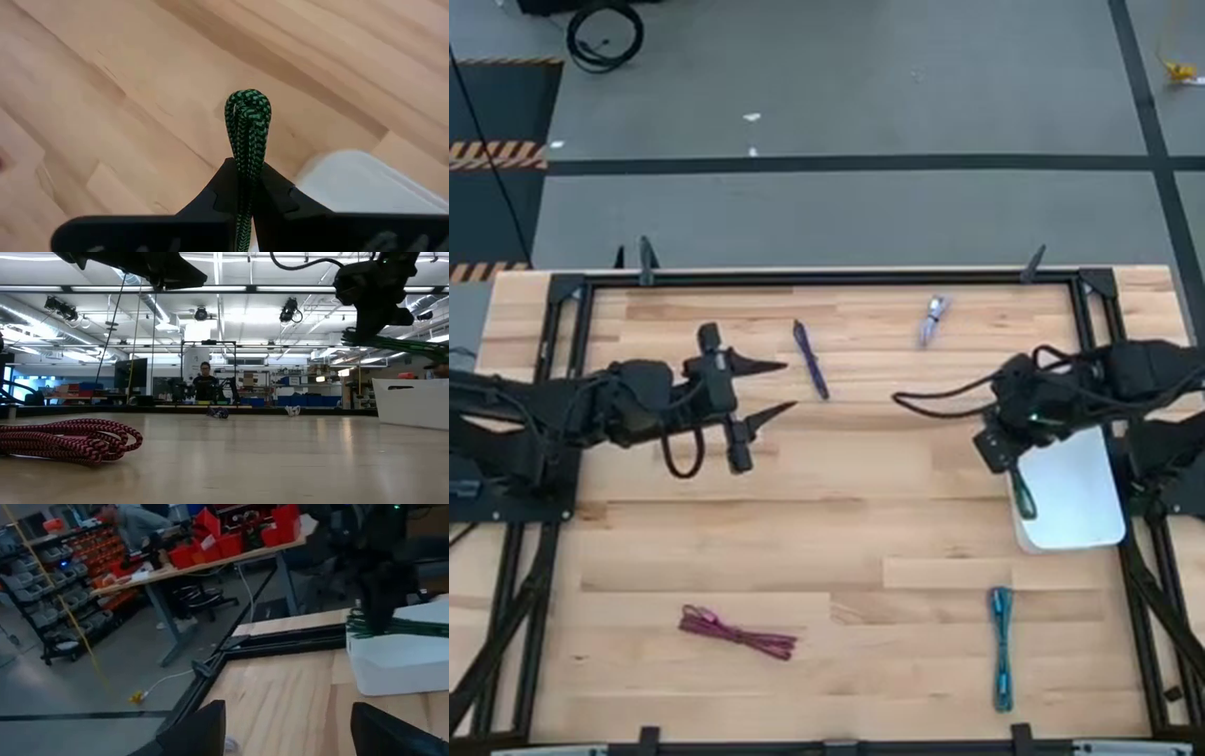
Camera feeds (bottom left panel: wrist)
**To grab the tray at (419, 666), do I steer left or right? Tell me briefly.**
In this image, the tray at (419, 666) sits on the gripper's right.

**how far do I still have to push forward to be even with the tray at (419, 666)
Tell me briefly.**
The along-axis distance from the fingertips to the tray at (419, 666) works out to 0.317 m.

